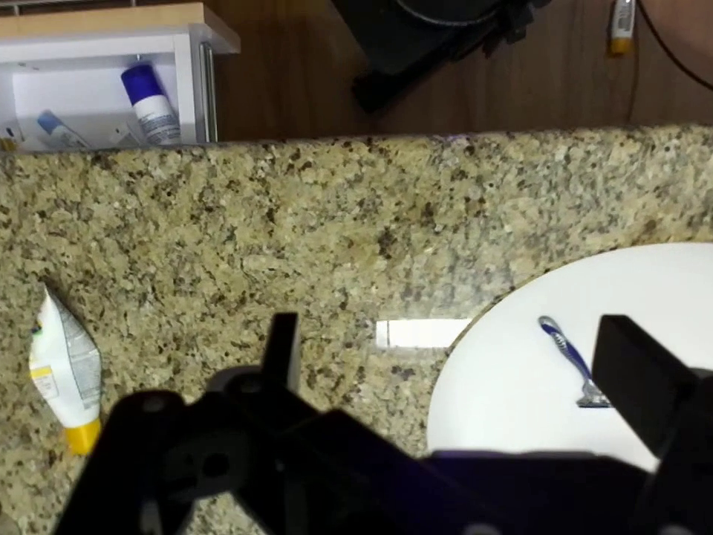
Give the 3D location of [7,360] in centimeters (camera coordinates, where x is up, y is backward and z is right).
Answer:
(-9.1, -52.5, -34.0)

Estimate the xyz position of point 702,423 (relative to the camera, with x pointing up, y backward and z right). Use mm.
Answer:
(-28, -97, 61)

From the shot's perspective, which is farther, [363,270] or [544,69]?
[544,69]

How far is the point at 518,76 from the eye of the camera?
4.300 feet

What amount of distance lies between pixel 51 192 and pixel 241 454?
1.547 ft

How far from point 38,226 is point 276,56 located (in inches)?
37.53

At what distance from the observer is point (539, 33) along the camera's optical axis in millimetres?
1290

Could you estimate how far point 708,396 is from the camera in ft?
0.374

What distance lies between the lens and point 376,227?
0.477m

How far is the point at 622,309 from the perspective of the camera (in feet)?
1.572

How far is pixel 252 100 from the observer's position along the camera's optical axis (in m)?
1.344

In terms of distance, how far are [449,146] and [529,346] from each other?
0.192m

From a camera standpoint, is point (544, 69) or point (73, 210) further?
point (544, 69)

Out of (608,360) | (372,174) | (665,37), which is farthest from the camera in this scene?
(665,37)

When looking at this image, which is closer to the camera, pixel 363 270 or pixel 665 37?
pixel 363 270

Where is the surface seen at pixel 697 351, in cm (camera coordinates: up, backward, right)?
(-7.4, -48.6, 30.1)

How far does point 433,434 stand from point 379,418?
5.2cm

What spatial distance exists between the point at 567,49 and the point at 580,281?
3.347 feet

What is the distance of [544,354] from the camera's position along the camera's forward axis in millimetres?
494

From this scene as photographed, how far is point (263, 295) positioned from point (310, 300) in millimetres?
43

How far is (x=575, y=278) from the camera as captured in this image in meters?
0.470

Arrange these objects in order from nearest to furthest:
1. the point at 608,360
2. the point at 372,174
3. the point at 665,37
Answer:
the point at 608,360 → the point at 372,174 → the point at 665,37

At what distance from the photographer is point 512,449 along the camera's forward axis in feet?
1.687
